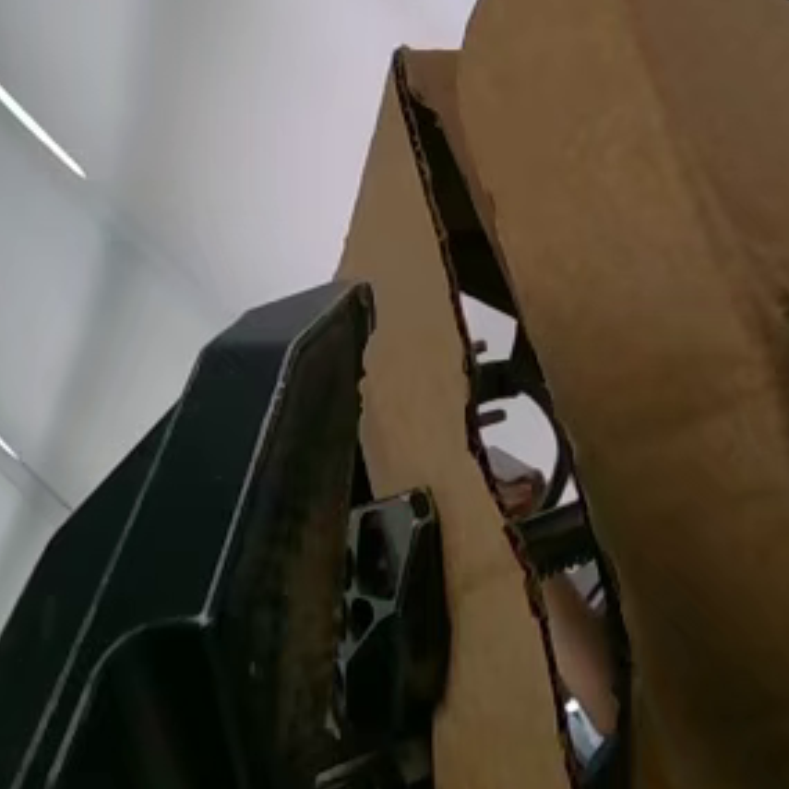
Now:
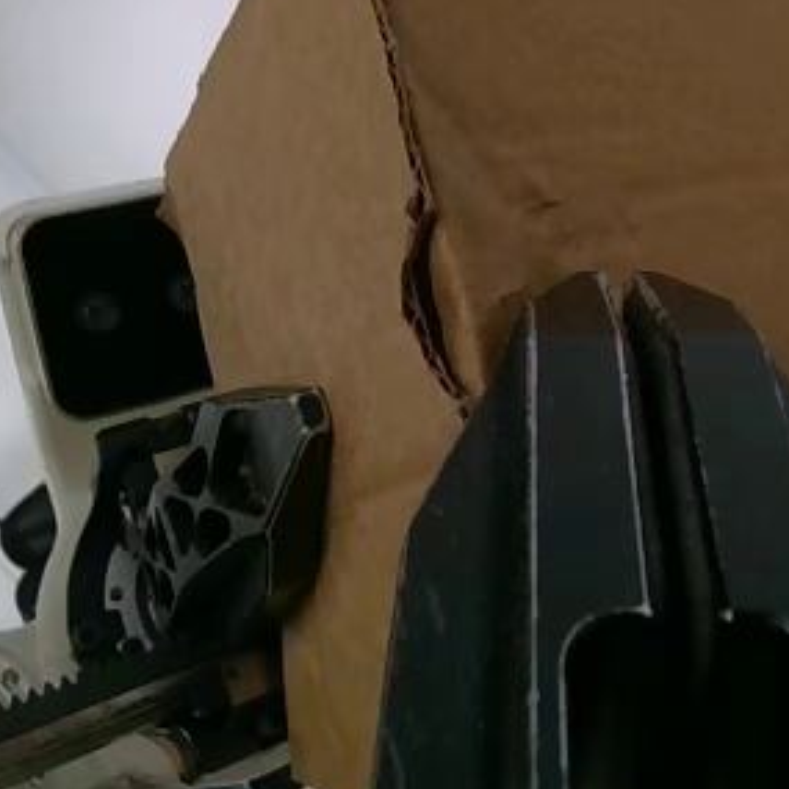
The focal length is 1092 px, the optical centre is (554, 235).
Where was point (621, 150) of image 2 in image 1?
moved
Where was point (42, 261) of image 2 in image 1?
moved
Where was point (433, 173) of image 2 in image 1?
moved
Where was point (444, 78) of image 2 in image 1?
moved
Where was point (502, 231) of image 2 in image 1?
moved
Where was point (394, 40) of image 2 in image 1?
moved
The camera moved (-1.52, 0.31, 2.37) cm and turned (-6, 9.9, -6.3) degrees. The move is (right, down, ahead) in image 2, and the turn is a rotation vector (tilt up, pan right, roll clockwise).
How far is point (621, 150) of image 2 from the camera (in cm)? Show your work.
In image 1: it moved, so can't triangulate
Depth by eye ≈ 11.3 cm
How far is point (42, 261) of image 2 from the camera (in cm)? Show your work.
In image 1: it moved, so can't triangulate
Depth by eye ≈ 20.2 cm
